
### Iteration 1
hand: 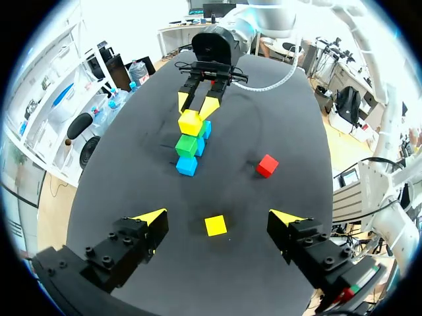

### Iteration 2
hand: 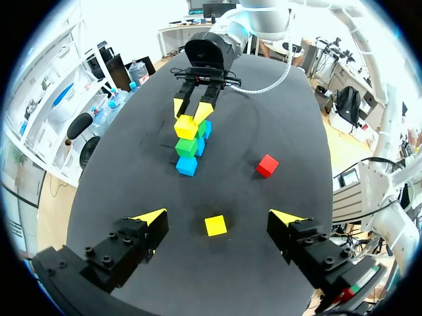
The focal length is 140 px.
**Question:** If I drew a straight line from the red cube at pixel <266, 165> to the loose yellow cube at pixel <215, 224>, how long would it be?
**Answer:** The straight-line distance between the red cube at pixel <266, 165> and the loose yellow cube at pixel <215, 224> is 14.3 cm.

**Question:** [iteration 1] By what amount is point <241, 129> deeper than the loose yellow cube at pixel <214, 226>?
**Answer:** From the camera, point <241, 129> is more distant than the loose yellow cube at pixel <214, 226> by 11.9 cm.

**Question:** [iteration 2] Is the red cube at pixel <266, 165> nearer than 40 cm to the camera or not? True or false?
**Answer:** true

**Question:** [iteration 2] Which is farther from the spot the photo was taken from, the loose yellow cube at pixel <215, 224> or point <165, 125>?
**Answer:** In terms of distance to the camera, between the loose yellow cube at pixel <215, 224> and point <165, 125> the larger belongs to point <165, 125>.

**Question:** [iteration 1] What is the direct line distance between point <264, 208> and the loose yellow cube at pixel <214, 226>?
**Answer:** Taking depth into account, point <264, 208> and the loose yellow cube at pixel <214, 226> are 10.3 cm apart.

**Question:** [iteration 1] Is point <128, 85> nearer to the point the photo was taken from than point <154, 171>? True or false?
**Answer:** false

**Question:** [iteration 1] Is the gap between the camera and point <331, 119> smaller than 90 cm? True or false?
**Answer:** false

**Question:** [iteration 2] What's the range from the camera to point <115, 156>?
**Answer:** The depth of point <115, 156> is 30.1 cm.

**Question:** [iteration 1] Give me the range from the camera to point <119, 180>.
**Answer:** Measured from the camera, point <119, 180> is 27.1 cm away.

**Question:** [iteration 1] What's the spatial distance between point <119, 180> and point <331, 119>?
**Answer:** The distance separating point <119, 180> and point <331, 119> is roughly 210.0 cm.

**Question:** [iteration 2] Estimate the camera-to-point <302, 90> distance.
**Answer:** The z-distance from the camera to point <302, 90> is 42.1 cm.

